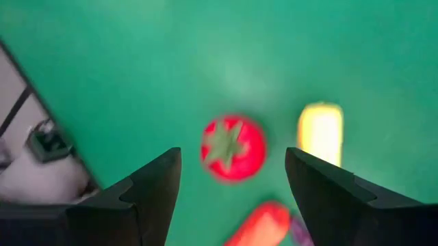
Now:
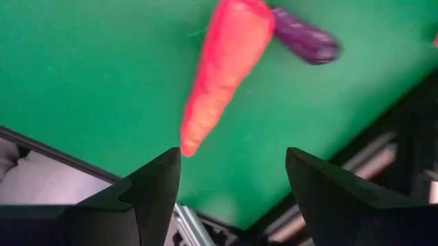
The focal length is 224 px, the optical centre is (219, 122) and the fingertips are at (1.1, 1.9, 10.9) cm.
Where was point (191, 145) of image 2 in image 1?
out of view
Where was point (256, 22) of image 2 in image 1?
[275, 231]
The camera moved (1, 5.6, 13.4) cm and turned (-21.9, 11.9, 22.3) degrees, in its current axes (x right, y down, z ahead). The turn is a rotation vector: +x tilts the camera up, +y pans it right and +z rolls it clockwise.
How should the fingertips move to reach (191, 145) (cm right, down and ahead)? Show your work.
Match in image 1: out of view, so can't triangulate
Estimated depth: about 21.6 cm
Right of the camera = (x - centre x) * depth / focal length = (191 - 219) * 21.6 / 224 = -2.7 cm
Down from the camera = (y - centre y) * depth / focal length = (145 - 122) * 21.6 / 224 = 2.2 cm
From the fingertips = (right, down, depth) - fingertips = (-2.7, 2.2, 21.6) - (1.1, 1.9, 10.9) = (-3.8, 0.3, 10.7) cm
Between the fingers? no
